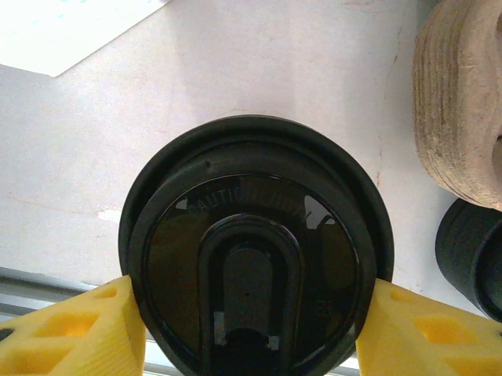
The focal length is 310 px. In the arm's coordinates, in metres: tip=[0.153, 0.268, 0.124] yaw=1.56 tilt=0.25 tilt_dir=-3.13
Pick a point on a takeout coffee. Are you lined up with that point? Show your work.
Takeout coffee: pixel (255, 274)
Where the gripper would land: (253, 298)
Error right in the picture ≈ 0.001 m
Error up in the picture ≈ 0.014 m
Picture right, in the arm's axes = (cos(yaw), sin(yaw)) = (cos(1.56), sin(1.56)) = (0.011, 1.000)
Picture up, in the arm's axes = (-sin(yaw), cos(yaw)) = (-1.000, 0.011)
Move = error right × picture right + error up × picture up = 0.001 × (0.011, 1.000) + 0.014 × (-1.000, 0.011) = (-0.014, 0.001) m
New position = tip + move = (0.153, 0.268) + (-0.014, 0.001) = (0.139, 0.269) m
Distance to move = √((-0.014)² + 0.001²) = 0.014 m
Lined up (within 0.02 m)? 0.014 < 0.02, so yes
